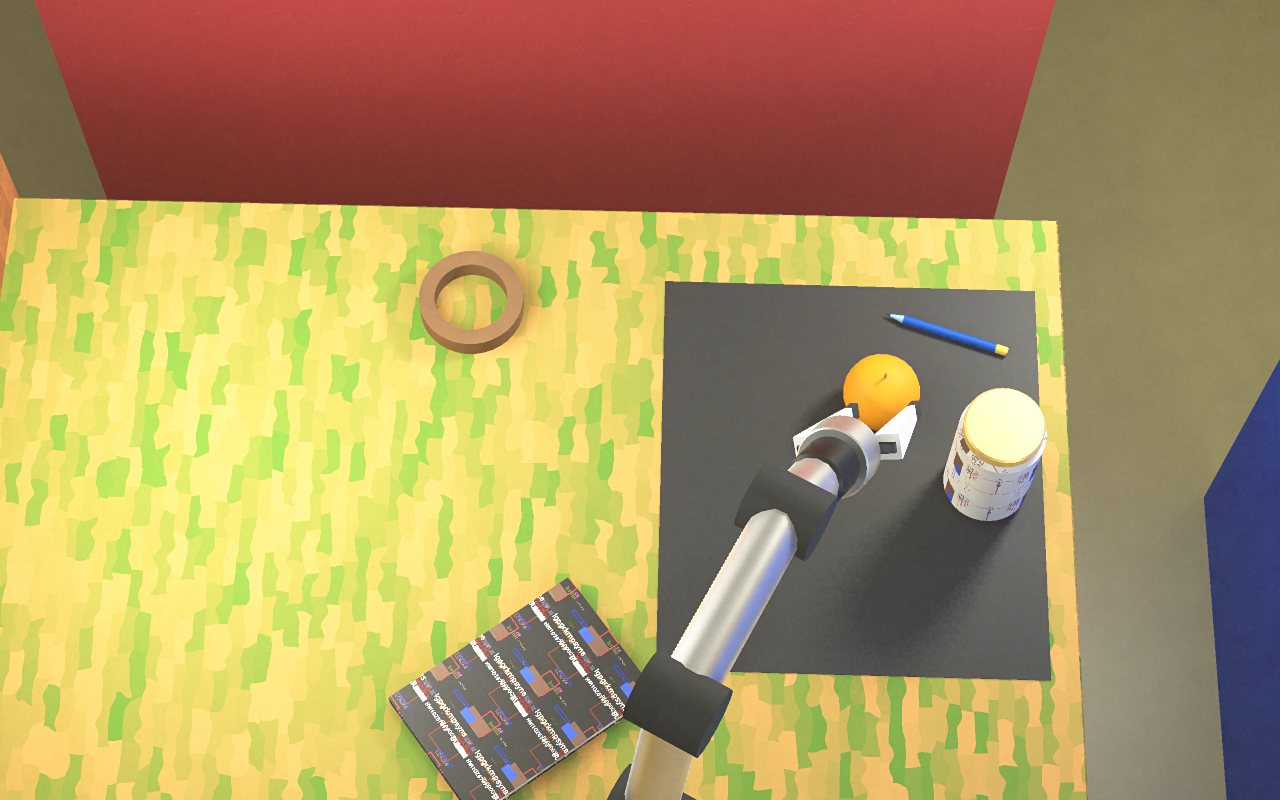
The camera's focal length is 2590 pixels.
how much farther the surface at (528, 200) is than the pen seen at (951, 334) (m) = 0.62
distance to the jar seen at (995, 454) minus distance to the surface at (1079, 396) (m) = -1.06
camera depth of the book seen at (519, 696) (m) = 2.52
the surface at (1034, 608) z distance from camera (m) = 2.58
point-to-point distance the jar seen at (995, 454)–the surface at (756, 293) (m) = 0.36
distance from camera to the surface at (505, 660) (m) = 2.54
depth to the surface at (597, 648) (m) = 2.54
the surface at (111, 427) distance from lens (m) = 2.65
